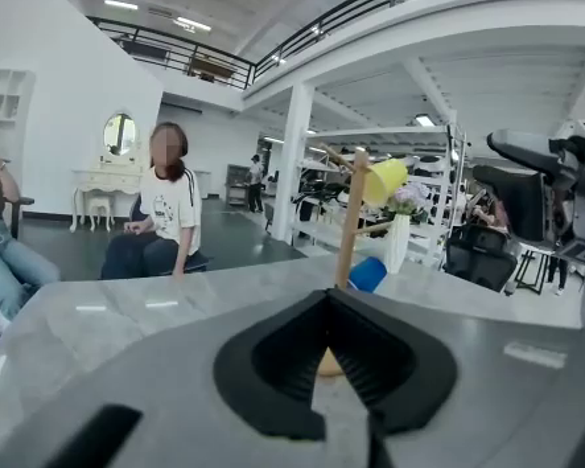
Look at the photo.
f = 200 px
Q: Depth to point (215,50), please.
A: Depth: 3.37 m.
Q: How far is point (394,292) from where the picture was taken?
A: About 0.54 m.
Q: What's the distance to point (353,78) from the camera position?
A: Approximately 2.35 m.
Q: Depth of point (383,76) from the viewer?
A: Close to 2.06 m.
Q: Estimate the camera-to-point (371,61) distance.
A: Around 1.50 m.
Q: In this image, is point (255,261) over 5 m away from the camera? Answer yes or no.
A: no
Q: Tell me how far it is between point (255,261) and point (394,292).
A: Somewhere around 2.00 m.
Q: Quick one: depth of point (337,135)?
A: That's 2.09 m.
